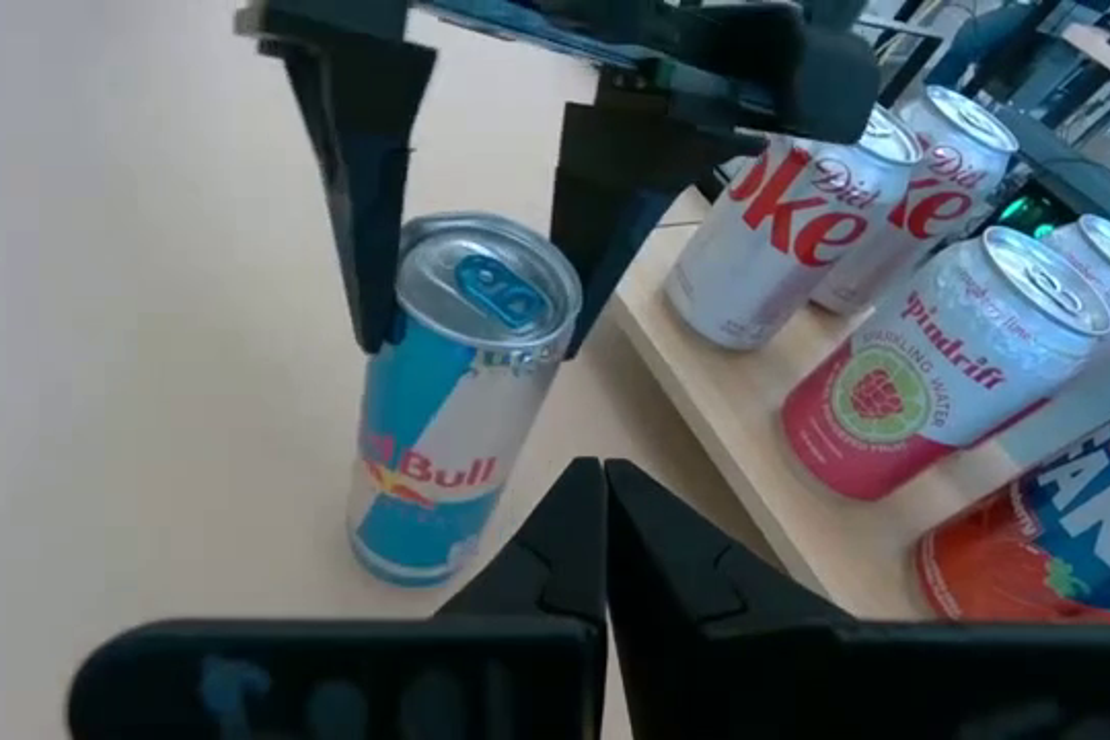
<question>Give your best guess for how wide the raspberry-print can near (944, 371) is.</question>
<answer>6.8 centimetres.</answer>
